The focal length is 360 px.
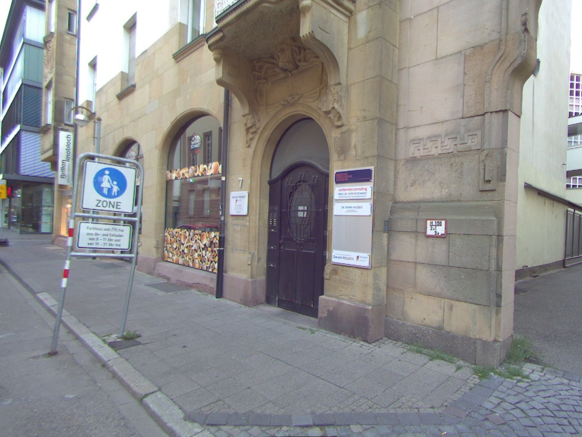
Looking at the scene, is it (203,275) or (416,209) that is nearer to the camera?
(416,209)

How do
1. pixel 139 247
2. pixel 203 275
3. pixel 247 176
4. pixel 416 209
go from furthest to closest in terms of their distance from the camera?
pixel 139 247 → pixel 203 275 → pixel 247 176 → pixel 416 209

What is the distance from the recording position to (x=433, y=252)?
13.1ft

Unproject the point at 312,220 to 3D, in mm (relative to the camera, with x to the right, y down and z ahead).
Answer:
(322, 36, 5327)

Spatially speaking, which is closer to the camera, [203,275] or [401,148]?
[401,148]

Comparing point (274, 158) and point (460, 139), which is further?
point (274, 158)

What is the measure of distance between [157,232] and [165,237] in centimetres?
30

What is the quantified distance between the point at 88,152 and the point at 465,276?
46.6 feet

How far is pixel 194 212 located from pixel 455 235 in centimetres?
3021

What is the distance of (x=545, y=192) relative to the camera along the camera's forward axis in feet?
35.2

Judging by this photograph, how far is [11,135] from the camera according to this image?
3145cm

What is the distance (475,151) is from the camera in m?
3.78

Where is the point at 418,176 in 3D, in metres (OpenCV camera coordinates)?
(1.55, -0.49, 4.28)

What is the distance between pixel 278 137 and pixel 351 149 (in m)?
1.96

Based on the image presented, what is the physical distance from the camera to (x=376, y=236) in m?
4.39

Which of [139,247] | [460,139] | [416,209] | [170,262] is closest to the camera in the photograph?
[460,139]

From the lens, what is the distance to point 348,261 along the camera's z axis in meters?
4.52

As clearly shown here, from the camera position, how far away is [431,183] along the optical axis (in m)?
4.15

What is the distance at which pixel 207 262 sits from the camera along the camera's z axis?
7512 mm

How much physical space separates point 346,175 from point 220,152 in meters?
2.89

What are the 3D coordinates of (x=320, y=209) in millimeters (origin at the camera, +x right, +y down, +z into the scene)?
(451, -136, 5398)

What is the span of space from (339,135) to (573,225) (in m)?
14.4

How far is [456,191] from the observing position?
3928 mm
